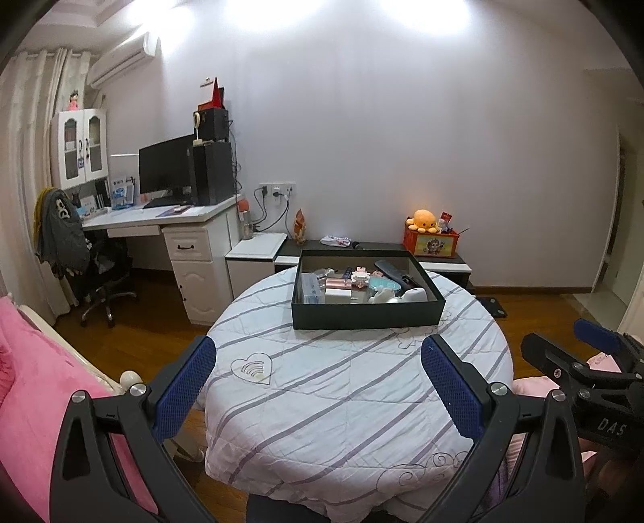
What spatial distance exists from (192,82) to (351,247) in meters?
1.681

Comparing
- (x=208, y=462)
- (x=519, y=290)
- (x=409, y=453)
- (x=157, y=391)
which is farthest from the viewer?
(x=519, y=290)

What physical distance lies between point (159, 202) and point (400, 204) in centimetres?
170.6

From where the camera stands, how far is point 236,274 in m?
1.450

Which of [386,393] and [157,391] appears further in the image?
[386,393]

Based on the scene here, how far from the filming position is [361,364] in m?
0.354

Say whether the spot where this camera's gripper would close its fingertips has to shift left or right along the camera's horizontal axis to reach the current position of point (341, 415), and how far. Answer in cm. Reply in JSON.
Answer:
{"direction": "right", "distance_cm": 3.2}

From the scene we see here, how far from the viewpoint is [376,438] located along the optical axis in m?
0.238

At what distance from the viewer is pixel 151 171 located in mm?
1422

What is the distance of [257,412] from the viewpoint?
0.275m

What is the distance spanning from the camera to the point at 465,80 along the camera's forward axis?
1099 mm

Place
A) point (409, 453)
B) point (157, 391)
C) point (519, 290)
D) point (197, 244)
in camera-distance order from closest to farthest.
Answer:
point (157, 391)
point (409, 453)
point (197, 244)
point (519, 290)

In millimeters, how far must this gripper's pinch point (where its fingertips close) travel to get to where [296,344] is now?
282

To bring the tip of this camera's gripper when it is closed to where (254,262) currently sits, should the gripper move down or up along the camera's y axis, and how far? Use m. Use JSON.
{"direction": "up", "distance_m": 0.052}

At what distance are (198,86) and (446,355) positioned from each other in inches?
78.56

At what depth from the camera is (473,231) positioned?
155.4 centimetres

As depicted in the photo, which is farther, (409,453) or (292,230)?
(292,230)

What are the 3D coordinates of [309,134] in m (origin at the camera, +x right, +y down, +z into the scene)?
(-0.041, -0.828, 1.408)

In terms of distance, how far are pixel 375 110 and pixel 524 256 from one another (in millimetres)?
1688

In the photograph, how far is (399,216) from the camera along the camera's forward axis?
1.581m

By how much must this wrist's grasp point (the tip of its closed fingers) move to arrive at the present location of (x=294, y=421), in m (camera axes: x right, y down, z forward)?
(-0.027, 0.160, 0.134)

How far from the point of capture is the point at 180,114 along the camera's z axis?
4.529ft

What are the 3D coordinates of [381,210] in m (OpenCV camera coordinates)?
(0.435, -0.367, 1.579)

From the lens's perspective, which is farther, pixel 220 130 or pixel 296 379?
pixel 220 130

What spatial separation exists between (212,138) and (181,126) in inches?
21.19

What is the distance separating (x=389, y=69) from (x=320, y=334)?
1.623 meters

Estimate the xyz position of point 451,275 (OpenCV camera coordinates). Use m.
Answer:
(0.809, 0.061, 1.328)
